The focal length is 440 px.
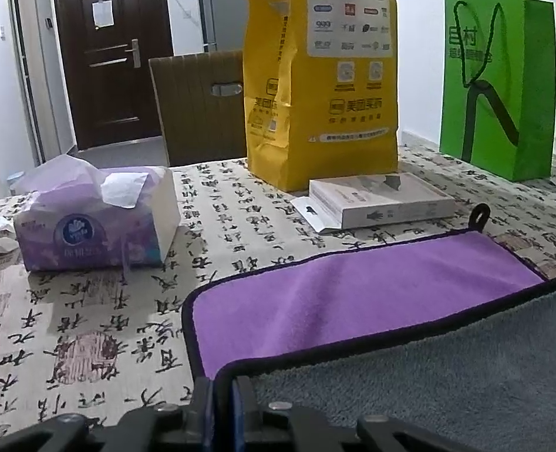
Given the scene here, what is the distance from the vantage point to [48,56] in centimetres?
367.5

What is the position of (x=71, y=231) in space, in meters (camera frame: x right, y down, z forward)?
(-0.172, 0.002, 0.342)

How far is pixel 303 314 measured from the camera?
0.914 feet

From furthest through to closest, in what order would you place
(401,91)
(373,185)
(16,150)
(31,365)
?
(16,150) → (401,91) → (373,185) → (31,365)

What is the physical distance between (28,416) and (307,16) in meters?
0.450

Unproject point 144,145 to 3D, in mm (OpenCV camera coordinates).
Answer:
(-1296, -822, 4174)

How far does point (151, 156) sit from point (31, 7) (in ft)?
6.213

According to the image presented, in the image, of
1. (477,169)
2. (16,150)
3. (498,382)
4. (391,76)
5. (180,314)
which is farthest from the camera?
(16,150)

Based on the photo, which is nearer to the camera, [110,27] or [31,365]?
[31,365]

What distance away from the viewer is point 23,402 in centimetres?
21.2

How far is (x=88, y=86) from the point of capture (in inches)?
162.08

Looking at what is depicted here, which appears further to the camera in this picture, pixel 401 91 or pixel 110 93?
pixel 110 93

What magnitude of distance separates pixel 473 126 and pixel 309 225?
0.366 meters

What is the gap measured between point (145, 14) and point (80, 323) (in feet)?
14.832

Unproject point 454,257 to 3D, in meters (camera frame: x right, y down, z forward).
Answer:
(0.150, 0.023, 0.350)

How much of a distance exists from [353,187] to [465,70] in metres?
0.329

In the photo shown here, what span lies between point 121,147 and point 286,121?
13.391ft

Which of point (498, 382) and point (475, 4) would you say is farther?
point (475, 4)

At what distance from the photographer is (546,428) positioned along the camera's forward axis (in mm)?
155

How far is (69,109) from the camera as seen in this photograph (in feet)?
13.646

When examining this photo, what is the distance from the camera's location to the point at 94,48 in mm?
4003

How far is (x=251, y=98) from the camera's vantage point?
552 mm

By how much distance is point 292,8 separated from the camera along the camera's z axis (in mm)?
447
